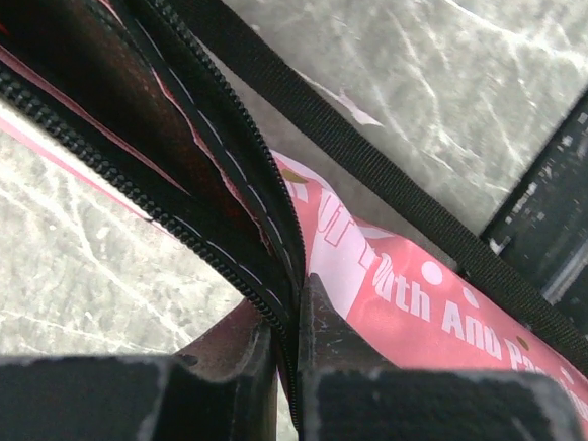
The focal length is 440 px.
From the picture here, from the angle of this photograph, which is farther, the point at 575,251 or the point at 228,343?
the point at 575,251

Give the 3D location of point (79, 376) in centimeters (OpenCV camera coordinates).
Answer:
(-1.7, 1.2, 3.4)

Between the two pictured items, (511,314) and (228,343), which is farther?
(511,314)

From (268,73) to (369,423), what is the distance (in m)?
0.243

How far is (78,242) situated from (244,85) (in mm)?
142

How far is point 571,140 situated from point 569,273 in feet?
0.316

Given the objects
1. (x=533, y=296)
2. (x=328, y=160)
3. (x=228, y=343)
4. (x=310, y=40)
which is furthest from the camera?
(x=533, y=296)

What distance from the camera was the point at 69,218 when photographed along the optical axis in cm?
27.2

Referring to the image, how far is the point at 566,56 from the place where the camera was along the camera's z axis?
263 millimetres

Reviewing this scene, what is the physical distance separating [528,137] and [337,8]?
0.482ft

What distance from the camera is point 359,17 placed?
249 millimetres

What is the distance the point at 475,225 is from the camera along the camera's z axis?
29.3 centimetres

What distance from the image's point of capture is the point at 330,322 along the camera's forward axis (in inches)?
3.83

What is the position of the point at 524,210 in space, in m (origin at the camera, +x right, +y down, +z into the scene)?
(0.158, -0.007, 0.291)

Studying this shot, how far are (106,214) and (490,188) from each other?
0.247 meters

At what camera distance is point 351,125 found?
26.5cm

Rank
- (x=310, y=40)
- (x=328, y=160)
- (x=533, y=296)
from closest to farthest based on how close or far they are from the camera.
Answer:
(x=310, y=40)
(x=328, y=160)
(x=533, y=296)

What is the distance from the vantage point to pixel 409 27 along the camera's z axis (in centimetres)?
25.2

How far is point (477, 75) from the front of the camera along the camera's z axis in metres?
0.263

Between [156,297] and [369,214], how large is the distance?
151 mm

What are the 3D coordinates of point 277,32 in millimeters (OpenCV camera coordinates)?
(-9, -106, 249)

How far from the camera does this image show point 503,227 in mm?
294

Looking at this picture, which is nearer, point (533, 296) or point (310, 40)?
point (310, 40)
